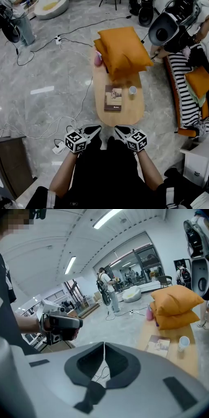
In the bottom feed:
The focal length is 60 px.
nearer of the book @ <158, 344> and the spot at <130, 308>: book @ <158, 344>
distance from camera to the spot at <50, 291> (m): 4.52
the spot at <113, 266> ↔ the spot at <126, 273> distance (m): 0.86
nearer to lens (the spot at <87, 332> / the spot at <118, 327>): spot at <118, 327>
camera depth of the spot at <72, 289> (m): 5.29
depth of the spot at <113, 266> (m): 3.04
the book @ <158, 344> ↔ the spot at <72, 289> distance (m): 6.48
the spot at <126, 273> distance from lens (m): 3.03
